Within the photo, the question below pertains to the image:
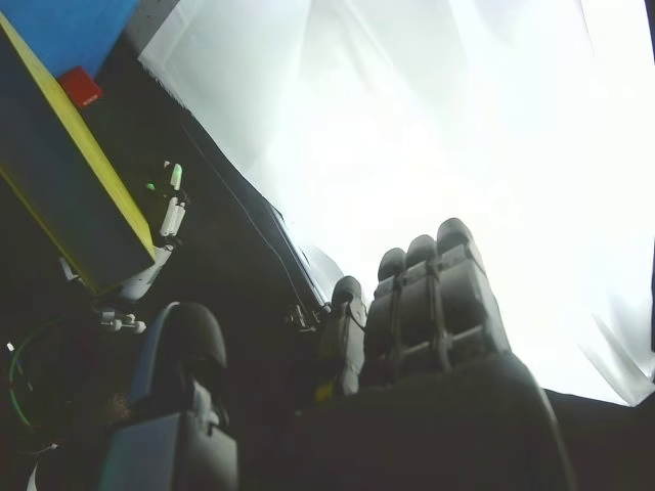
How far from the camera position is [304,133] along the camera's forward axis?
0.35 metres

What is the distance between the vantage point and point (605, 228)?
0.28 metres

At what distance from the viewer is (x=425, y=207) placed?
1.137ft

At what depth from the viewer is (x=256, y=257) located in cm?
51.5

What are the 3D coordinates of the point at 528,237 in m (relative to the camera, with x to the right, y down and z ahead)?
(0.176, -0.011, 0.312)

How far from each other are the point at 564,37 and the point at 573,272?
210 mm

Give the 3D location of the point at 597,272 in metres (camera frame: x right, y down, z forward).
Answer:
(0.240, 0.023, 0.303)

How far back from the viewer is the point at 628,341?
0.34 metres

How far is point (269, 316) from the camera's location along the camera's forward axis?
520 millimetres

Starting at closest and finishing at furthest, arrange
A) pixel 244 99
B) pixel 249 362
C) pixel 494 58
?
pixel 494 58
pixel 244 99
pixel 249 362

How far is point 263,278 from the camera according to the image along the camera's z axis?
1.704ft

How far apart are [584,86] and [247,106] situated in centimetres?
32.3

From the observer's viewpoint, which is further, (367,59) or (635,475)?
(635,475)

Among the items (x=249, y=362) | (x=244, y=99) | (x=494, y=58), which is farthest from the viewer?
(x=249, y=362)

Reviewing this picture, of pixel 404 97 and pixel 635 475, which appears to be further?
pixel 635 475

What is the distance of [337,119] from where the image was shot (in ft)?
1.06

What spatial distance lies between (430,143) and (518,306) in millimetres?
219

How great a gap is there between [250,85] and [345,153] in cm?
12.9

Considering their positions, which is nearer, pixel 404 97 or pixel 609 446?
pixel 404 97

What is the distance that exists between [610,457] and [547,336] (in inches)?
20.65

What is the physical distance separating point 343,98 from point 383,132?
4.9cm

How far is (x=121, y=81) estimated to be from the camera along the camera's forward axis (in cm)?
39.3

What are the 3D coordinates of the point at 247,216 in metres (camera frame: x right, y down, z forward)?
(-0.158, -0.051, 0.505)
